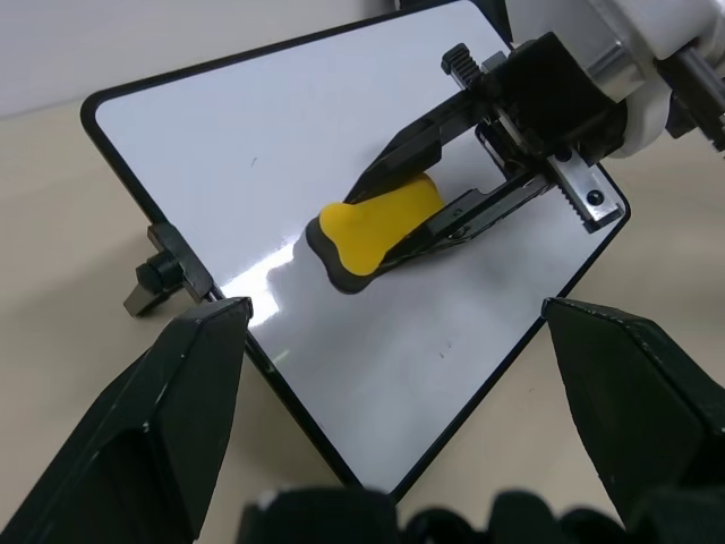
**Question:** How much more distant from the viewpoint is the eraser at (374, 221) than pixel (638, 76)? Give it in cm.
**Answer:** 4.9

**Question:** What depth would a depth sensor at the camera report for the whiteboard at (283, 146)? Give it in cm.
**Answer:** 19.5

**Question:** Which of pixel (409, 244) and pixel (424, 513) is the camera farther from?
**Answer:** pixel (409, 244)

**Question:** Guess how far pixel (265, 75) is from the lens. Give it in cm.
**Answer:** 20.3

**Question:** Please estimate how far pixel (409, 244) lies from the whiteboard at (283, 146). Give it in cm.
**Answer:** 7.0

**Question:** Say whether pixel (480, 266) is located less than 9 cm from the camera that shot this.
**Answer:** nope

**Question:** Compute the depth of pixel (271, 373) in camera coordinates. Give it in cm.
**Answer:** 16.2

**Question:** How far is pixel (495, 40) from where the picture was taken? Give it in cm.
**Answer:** 28.9

